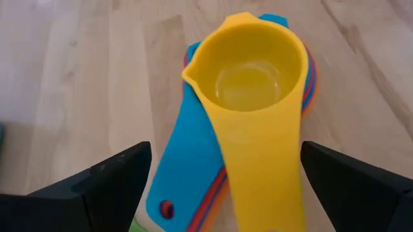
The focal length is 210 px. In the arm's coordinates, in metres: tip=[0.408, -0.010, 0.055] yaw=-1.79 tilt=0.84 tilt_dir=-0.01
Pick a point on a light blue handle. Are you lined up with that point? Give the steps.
Light blue handle: pixel (184, 160)
Spot straight below the gripper: (227, 154)
Error right in the image ≈ -0.025 m
Error up in the image ≈ 0.000 m
Image right, in the arm's axes = (cos(yaw), sin(yaw)) = (cos(-1.79), sin(-1.79)) = (-0.217, -0.976)
Image up, in the arm's axes = (-sin(yaw), cos(yaw)) = (0.976, -0.217)
Move = error right × image right + error up × image up = -0.025 × (-0.217, -0.976) + 0.000 × (0.976, -0.217) = (0.005, 0.024) m
New position = tip + move = (0.408, -0.010) + (0.005, 0.024) = (0.413, 0.014) m
Distance to move = √(0.005² + 0.024²) = 0.025 m
Lined up (within 0.02 m)? 0.025 ≥ 0.02, so no
